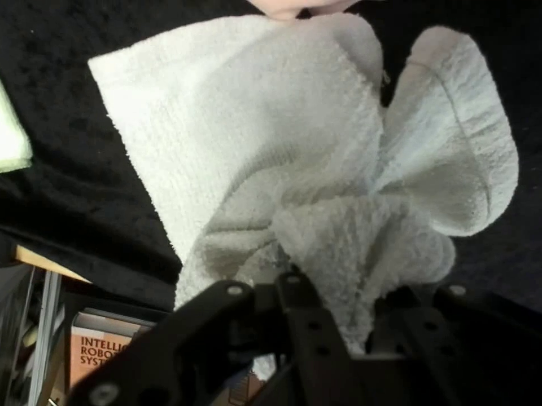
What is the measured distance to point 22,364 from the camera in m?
1.45

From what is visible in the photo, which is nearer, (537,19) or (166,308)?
(537,19)

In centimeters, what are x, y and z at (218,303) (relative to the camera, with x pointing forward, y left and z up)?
(11.2, 1.4, -2.8)

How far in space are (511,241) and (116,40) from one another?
299 mm

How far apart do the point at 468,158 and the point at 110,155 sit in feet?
0.73

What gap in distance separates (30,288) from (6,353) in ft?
0.94

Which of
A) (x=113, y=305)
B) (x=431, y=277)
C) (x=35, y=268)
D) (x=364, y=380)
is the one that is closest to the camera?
(x=364, y=380)

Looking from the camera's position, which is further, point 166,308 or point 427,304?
point 166,308

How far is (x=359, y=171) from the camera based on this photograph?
0.16m

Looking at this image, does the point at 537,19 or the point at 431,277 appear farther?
the point at 537,19

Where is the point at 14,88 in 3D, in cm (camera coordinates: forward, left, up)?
(26.3, 16.9, 7.6)

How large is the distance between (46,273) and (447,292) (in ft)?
4.55

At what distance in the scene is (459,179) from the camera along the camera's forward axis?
6.40 inches

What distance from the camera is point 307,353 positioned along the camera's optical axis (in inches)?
3.45

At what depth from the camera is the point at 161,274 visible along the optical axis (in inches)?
12.65

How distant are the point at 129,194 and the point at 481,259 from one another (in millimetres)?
261

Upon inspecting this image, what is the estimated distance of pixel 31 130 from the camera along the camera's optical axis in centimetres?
27.5

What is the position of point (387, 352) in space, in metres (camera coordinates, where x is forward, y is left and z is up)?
(0.111, -0.030, -0.039)

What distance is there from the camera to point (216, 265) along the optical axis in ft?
0.51

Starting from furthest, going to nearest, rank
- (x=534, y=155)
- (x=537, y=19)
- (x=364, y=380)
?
1. (x=534, y=155)
2. (x=537, y=19)
3. (x=364, y=380)

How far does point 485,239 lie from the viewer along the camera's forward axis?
306 mm

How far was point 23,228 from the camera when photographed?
0.938ft

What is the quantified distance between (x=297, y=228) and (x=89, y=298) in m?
0.83
